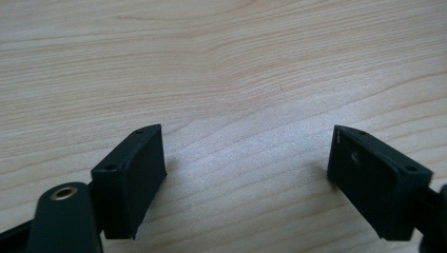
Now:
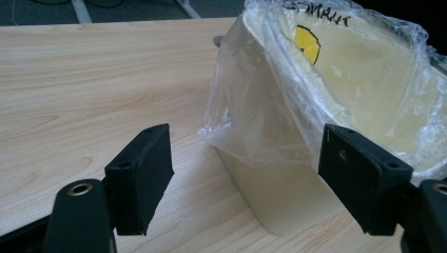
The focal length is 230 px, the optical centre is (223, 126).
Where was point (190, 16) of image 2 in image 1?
out of view
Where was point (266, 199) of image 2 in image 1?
out of view
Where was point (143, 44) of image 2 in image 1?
out of view
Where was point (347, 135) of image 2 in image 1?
on the gripper
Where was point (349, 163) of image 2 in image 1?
on the gripper
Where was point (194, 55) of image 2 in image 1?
out of view
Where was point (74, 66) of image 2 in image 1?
out of view
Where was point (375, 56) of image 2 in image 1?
out of view
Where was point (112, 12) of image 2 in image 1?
out of view
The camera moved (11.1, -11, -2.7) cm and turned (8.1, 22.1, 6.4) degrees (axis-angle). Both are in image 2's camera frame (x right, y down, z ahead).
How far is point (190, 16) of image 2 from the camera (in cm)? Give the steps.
Same point in image 1: out of view, so can't triangulate
Estimated depth ≈ 174.8 cm
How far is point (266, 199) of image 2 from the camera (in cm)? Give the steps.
Same point in image 1: out of view, so can't triangulate
Estimated depth ≈ 20.1 cm
